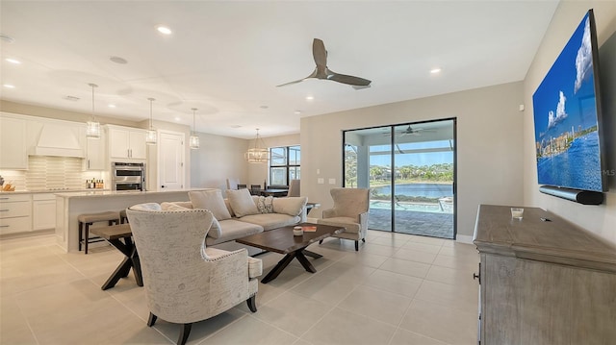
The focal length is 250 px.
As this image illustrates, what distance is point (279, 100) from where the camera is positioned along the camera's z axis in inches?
209

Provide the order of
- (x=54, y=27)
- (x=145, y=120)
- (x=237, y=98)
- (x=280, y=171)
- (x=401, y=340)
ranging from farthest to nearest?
(x=280, y=171), (x=145, y=120), (x=237, y=98), (x=54, y=27), (x=401, y=340)

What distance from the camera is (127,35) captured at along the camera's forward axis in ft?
9.15

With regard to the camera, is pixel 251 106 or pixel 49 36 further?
pixel 251 106

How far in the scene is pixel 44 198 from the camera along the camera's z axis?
520 cm

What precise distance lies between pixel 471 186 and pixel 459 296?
2.67 m

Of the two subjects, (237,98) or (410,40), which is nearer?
(410,40)

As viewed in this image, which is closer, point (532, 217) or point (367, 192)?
point (532, 217)

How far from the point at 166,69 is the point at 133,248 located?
249 centimetres

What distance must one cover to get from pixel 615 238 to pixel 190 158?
8677 millimetres

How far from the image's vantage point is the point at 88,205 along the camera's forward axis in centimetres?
430

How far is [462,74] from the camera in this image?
395 cm

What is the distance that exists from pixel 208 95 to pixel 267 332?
4318 mm

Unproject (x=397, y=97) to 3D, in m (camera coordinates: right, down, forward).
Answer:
(1.81, -1.51, 5.12)

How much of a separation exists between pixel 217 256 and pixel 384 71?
3.40m

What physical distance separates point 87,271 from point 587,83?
16.4ft

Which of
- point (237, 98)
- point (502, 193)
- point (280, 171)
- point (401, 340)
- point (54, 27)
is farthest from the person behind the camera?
point (280, 171)

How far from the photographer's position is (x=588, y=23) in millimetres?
1316

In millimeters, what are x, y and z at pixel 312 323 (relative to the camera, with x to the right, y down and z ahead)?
(36, 1253, 2109)

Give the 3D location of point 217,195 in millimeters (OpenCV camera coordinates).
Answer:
(-1491, 379, 4172)

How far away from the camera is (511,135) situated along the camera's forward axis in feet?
13.9

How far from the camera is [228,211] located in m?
4.35

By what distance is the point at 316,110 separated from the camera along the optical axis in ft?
20.5
